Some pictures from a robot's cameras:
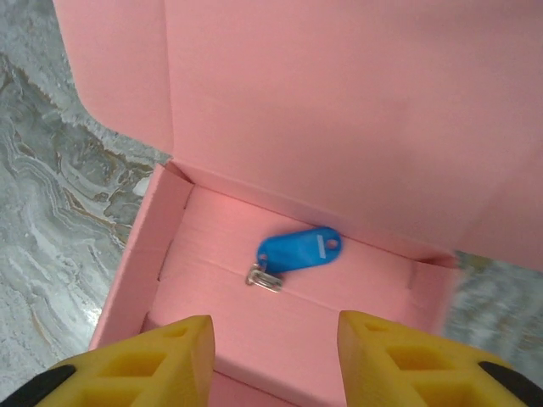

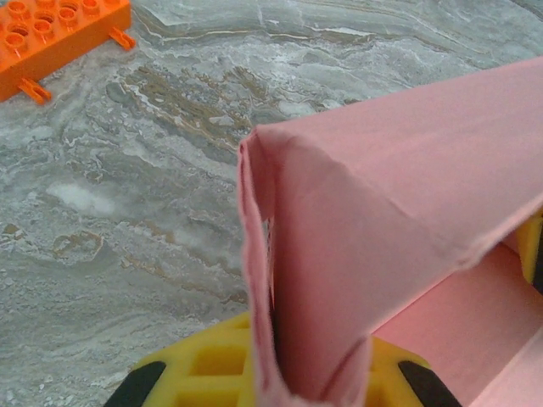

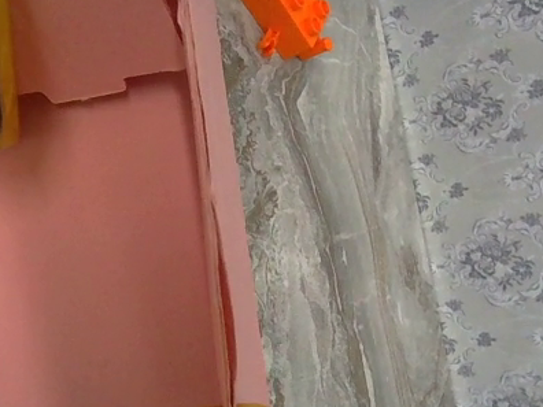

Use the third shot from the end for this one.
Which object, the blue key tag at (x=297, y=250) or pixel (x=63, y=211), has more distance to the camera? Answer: pixel (x=63, y=211)
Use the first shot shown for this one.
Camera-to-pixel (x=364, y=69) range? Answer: approximately 0.111 metres
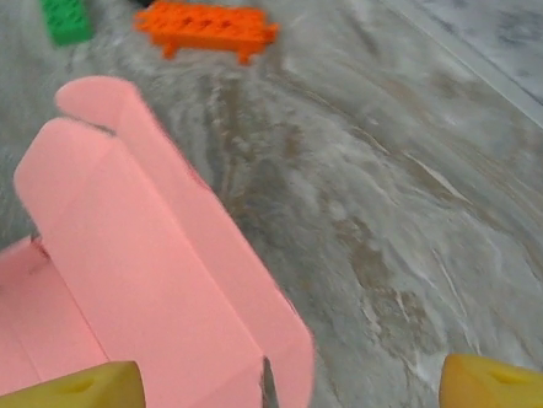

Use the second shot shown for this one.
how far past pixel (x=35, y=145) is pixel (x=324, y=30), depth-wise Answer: approximately 0.119 metres
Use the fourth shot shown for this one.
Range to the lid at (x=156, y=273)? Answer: approximately 0.263 metres
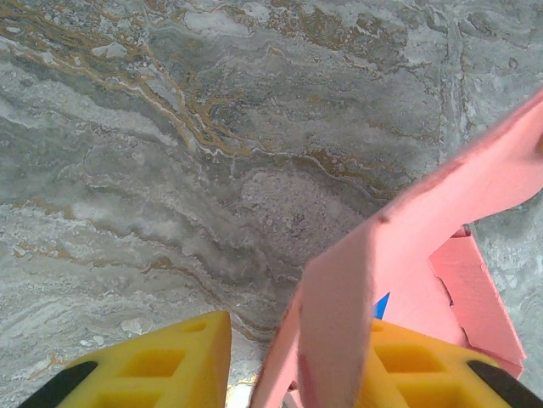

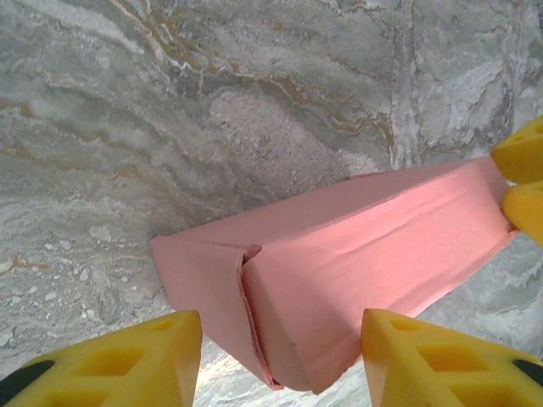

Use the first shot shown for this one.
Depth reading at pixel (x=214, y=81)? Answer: approximately 0.132 metres
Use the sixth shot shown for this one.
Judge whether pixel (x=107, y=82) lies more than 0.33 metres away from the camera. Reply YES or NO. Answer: NO
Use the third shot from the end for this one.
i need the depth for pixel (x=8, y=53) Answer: approximately 0.400 metres
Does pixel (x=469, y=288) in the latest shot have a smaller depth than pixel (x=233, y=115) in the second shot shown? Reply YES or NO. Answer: NO
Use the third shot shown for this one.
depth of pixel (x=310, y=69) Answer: approximately 0.313 metres
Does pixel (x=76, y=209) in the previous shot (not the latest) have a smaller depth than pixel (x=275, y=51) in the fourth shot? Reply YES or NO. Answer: YES
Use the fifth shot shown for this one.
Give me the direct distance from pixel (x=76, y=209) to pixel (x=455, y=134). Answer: approximately 0.282 metres
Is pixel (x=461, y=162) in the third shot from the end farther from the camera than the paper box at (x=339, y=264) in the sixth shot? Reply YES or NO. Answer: YES
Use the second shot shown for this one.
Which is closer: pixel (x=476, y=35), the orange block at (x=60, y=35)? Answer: the orange block at (x=60, y=35)
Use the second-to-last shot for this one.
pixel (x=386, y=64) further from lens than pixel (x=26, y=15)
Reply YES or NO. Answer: YES
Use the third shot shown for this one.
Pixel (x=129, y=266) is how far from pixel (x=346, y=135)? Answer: approximately 0.232 metres
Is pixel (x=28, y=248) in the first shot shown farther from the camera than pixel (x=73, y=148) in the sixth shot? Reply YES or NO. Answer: YES
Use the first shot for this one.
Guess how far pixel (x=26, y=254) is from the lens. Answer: approximately 0.214 metres
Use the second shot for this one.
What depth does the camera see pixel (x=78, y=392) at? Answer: approximately 0.146 metres
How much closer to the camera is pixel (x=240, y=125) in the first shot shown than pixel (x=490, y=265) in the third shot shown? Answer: 0.264 metres
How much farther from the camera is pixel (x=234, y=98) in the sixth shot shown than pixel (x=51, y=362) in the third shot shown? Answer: 0.086 metres
